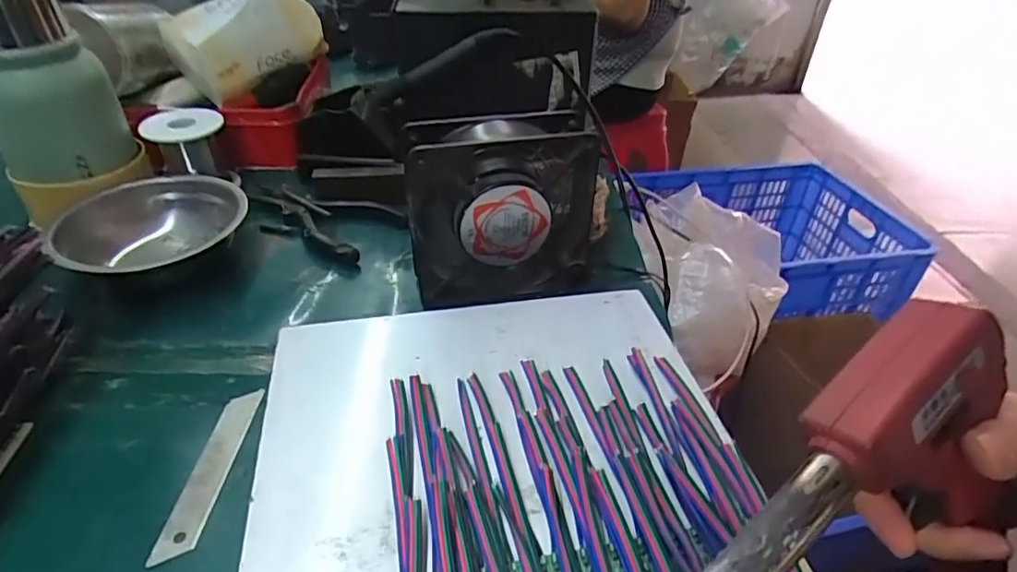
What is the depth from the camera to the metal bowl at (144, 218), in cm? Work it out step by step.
Edges: (41, 247), (248, 201)
Actual span across the line of sight ≈ 16.0 cm
Span in the image = √((248 − 41)² + (247 − 201)²) = 212 px
Focal length ≈ 570 px
Distance = focal length × actual span ÷ span in the image = 570 × 16.0 ÷ 212 = 43.0 cm
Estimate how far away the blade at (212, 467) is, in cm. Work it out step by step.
Edges: (251, 392), (167, 561)
Actual span across the line of sight ≈ 9.8 cm
Span in the image = √((251 − 167)² + (561 − 392)²) = 189 px
Distance = focal length × actual span ÷ span in the image = 570 × 9.8 ÷ 189 = 29.6 cm
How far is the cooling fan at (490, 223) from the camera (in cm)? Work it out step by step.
Edges: (405, 194), (595, 194)
Actual span across the line of sight ≈ 13.0 cm
Span in the image = 595 − 405 = 190 px
Distance = focal length × actual span ÷ span in the image = 570 × 13.0 ÷ 190 = 39.0 cm
